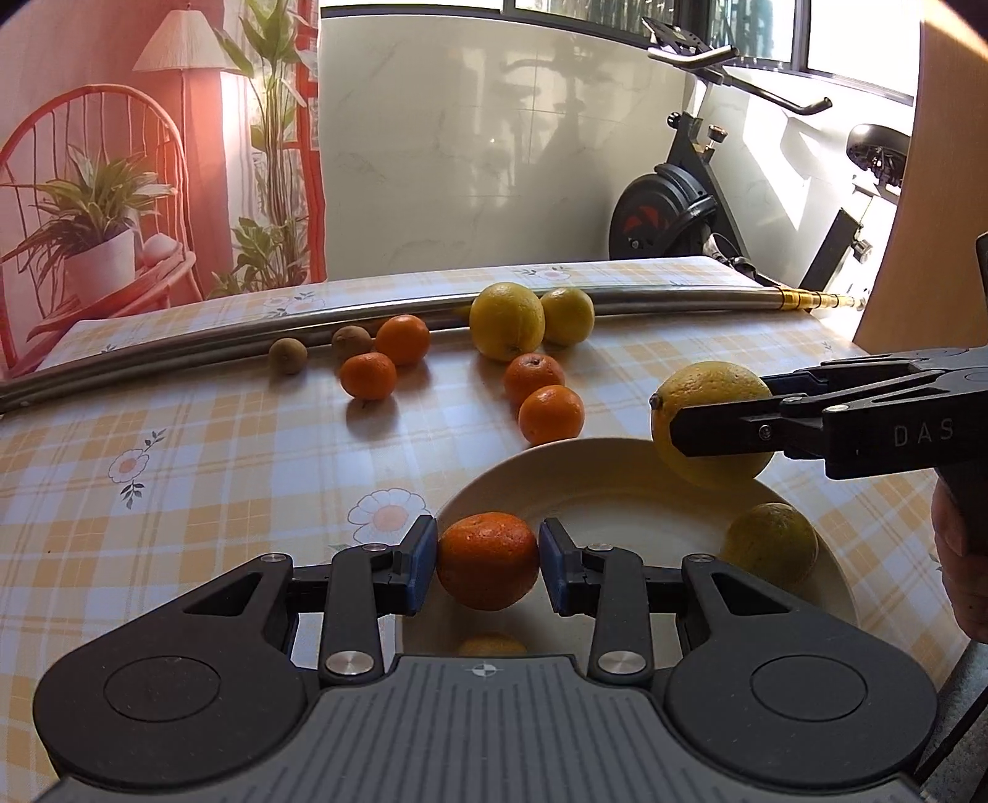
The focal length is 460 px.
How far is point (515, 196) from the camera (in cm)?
139.9
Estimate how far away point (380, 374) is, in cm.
27.5
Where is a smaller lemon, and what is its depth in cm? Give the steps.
Location: (567, 307)
Opposite edges: (565, 287), (572, 344)
Span in pixels = sqrt((572 - 565)^2 + (344 - 287)^2) = 57 px
Physical span ≈ 4.4 cm
Depth = focal length * physical span / span in pixels = 460 * 4.4 / 57 = 35.5 cm
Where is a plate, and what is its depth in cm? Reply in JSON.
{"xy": [609, 489], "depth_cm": 22.5}
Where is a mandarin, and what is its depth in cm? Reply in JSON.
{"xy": [488, 553], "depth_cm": 13.5}
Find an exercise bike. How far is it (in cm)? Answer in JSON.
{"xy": [674, 210], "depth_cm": 113.3}
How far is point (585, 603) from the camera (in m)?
0.101
